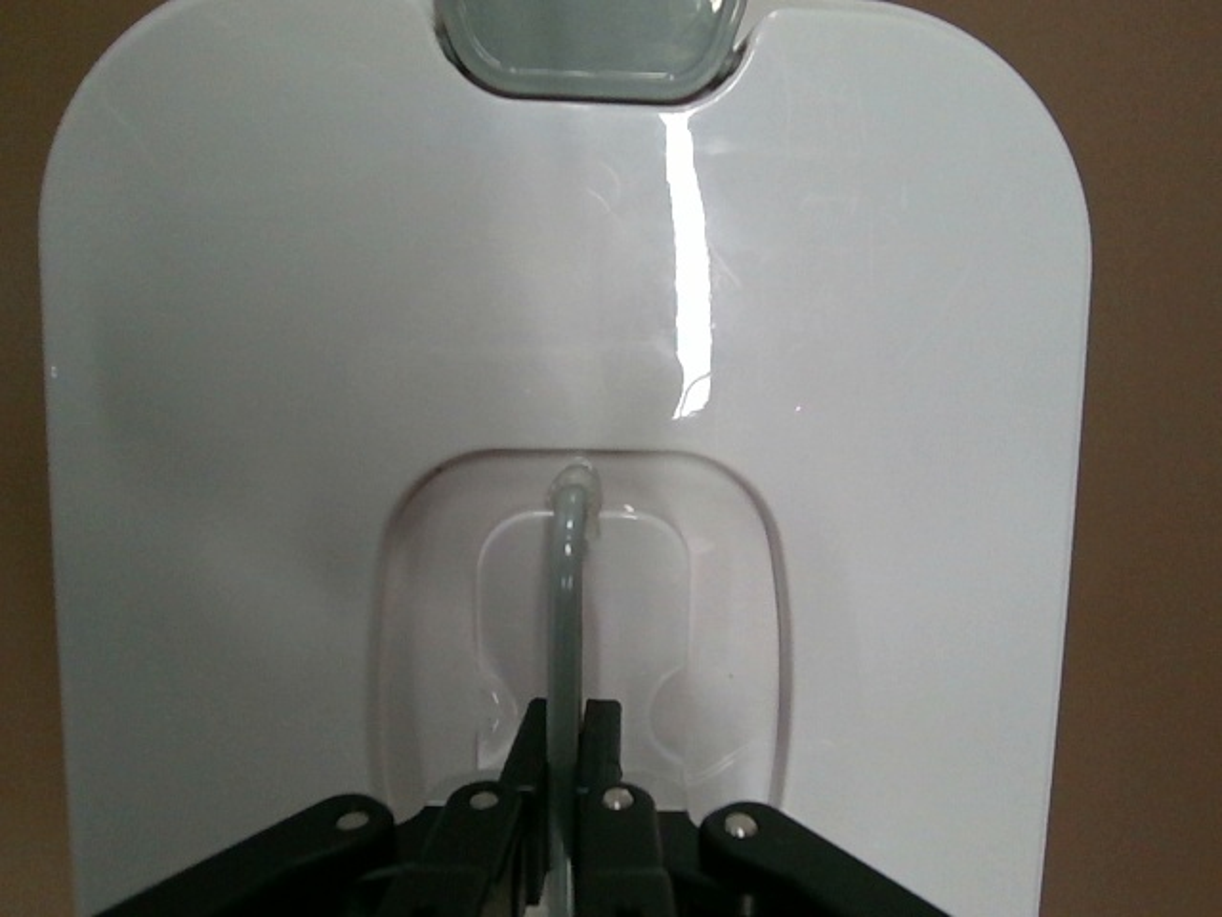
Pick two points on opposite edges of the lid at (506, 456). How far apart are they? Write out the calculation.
Real span ≈ 23.8 cm
Endpoints: (51, 454), (1078, 459)
Span in the image = √((1078 - 51)² + (459 - 454)²) = 1027 px
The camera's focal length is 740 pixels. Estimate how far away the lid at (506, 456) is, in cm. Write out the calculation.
Distance from the camera = focal length × real span / span in the image = 740 × 23.8 / 1027 = 17.1 cm
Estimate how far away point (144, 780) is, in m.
0.18
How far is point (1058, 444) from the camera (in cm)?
17.3
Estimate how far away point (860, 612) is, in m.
0.18
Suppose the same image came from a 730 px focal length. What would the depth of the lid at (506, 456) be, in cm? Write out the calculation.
Distance from the camera = focal length × real span / span in the image = 730 × 23.8 / 1027 = 16.9 cm
